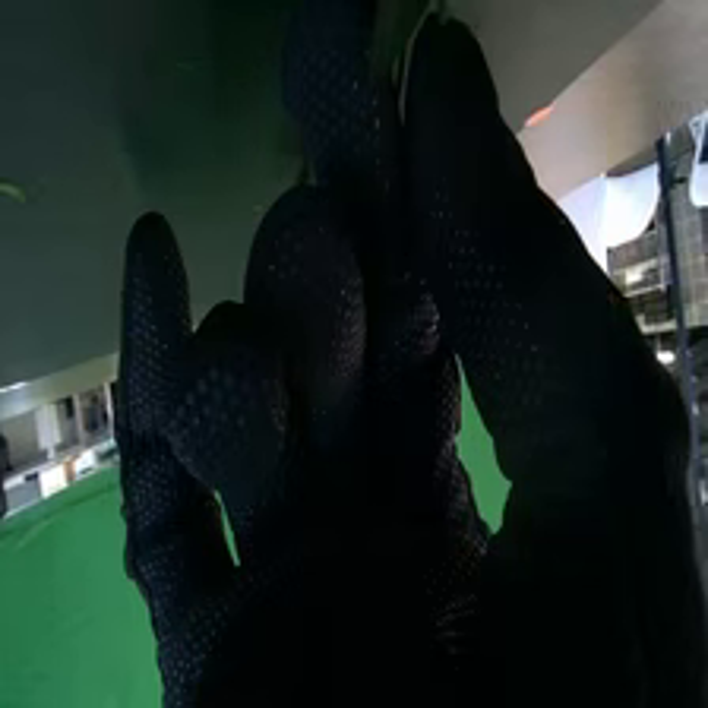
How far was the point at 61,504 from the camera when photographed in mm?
779

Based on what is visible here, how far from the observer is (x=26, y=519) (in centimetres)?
75.2

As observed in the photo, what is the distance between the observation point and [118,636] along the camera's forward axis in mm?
812

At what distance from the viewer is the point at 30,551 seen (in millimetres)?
751

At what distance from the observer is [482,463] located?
112.8cm

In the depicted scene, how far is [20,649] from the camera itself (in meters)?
0.743

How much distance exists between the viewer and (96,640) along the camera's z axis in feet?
2.617

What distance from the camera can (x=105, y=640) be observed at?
2.636 ft
